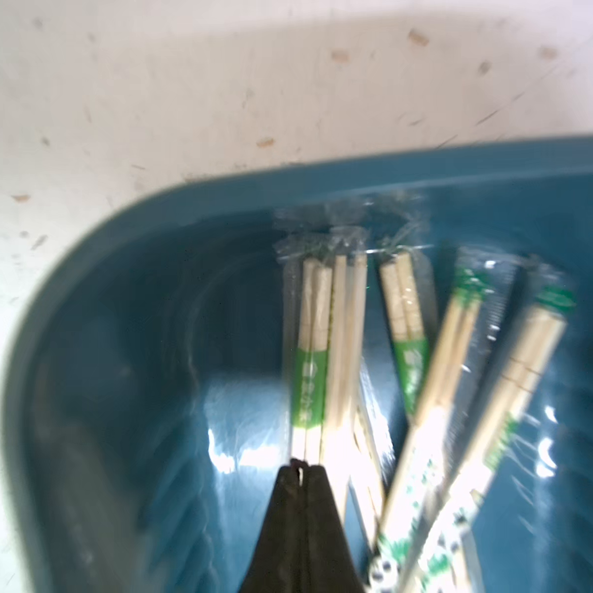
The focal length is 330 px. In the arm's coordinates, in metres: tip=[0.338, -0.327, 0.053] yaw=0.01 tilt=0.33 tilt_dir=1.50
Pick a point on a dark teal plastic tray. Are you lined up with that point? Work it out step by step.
Dark teal plastic tray: at (110, 529)
Going straight down, the gripper lands at: (301, 440)
Offset right in the picture ≈ -0.050 m
Offset up in the picture ≈ -0.004 m
Picture right, in the arm's axes = (cos(yaw), sin(yaw)) = (cos(0.01), sin(0.01)) = (1.000, 0.010)
Picture up, in the arm's axes = (-sin(yaw), cos(yaw)) = (-0.010, 1.000)
Move = offset right × picture right + offset up × picture up = -0.050 × (1.000, 0.010) + (-0.004) × (-0.010, 1.000) = (-0.050, -0.005) m
Target = tip + move = (0.338, -0.327) + (-0.050, -0.005) = (0.288, -0.332) m
Length of the move = √((-0.050)² + (-0.005)²) = 0.050 m
Lined up (within 0.02 m)? 0.050 ≥ 0.02, so no
